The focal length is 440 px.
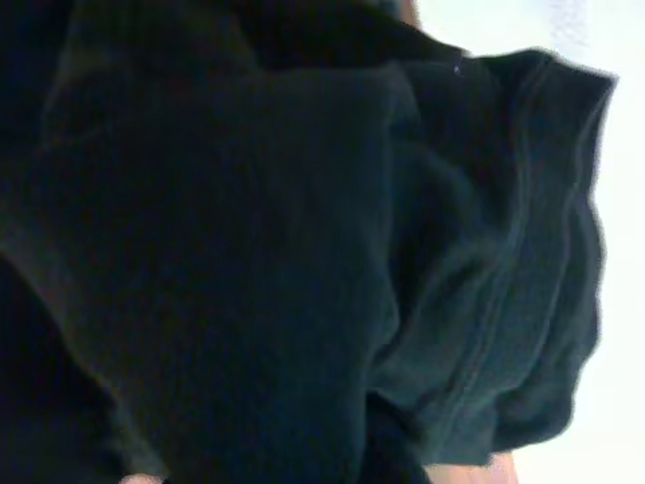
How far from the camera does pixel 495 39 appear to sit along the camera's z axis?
431 millimetres

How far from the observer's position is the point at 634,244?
43.2 cm

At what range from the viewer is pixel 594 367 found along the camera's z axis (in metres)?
0.527

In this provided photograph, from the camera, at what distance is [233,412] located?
2.80 inches

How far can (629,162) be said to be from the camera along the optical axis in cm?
41.0

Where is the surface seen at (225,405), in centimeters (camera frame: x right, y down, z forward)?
(-1.6, 2.7, 7.1)

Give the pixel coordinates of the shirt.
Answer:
(264, 242)

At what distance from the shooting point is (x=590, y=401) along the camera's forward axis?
0.555m

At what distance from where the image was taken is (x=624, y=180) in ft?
1.370

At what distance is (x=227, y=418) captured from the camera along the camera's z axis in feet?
0.232
